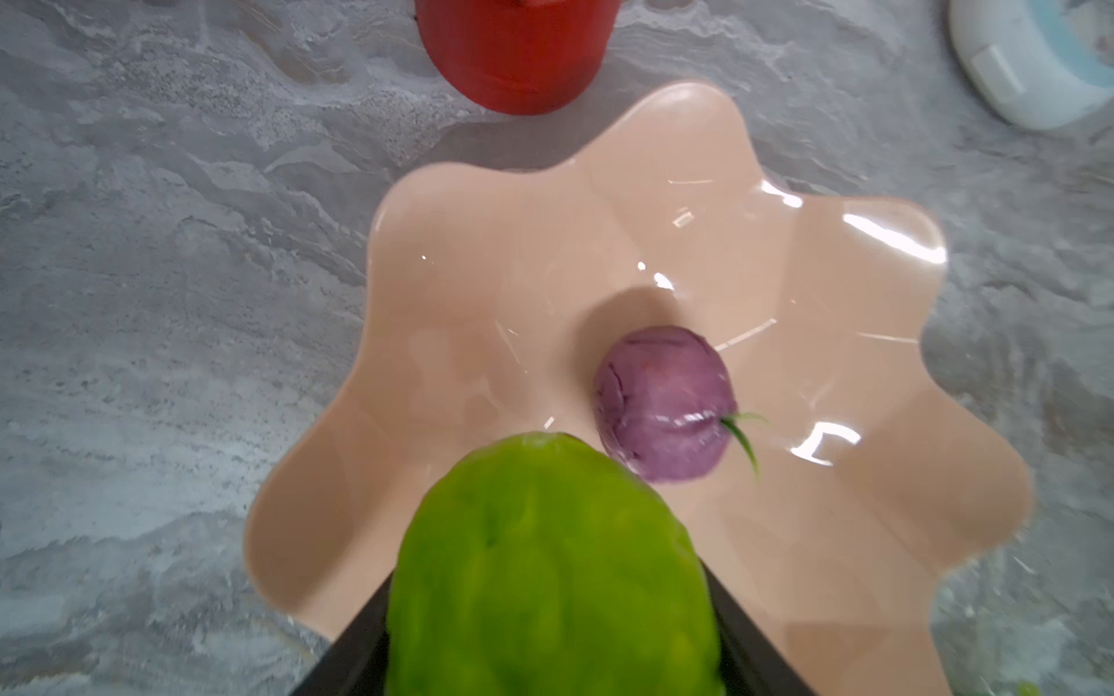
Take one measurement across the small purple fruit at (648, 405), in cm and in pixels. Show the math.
True size: about 4.9 cm
Edges: (595, 412), (733, 396)
Apparent size = sqrt((733 - 595)^2 + (412 - 396)^2) = 139 px
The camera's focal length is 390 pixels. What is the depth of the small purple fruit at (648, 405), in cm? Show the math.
Depth = focal length * true size / apparent size = 390 * 4.9 / 139 = 13.7 cm
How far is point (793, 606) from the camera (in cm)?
16.0
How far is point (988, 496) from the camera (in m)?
0.139
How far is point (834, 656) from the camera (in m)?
0.149
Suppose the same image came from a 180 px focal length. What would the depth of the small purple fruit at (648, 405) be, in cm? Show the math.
Depth = focal length * true size / apparent size = 180 * 4.9 / 139 = 6.3 cm
